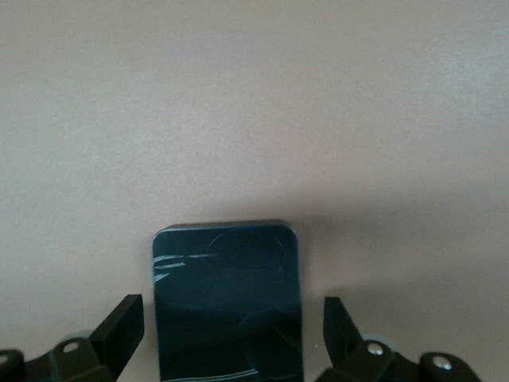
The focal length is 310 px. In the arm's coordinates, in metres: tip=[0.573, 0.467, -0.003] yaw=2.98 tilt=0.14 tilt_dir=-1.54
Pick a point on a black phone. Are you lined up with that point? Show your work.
Black phone: pixel (230, 302)
Going straight down, the gripper lands at: (236, 304)
Error right in the image ≈ -0.003 m
Error up in the image ≈ 0.004 m
Image right, in the arm's axes = (cos(yaw), sin(yaw)) = (cos(2.98), sin(2.98)) = (-0.987, 0.161)
Image up, in the arm's axes = (-sin(yaw), cos(yaw)) = (-0.161, -0.987)
Move = error right × image right + error up × image up = -0.003 × (-0.987, 0.161) + 0.004 × (-0.161, -0.987) = (0.002, -0.004) m
Goal = tip + move = (0.573, 0.467) + (0.002, -0.004) = (0.575, 0.463) m
Length of the move = √(0.002² + (-0.004)²) = 0.004 m
Lined up (within 0.02 m)? 0.004 < 0.02, so yes
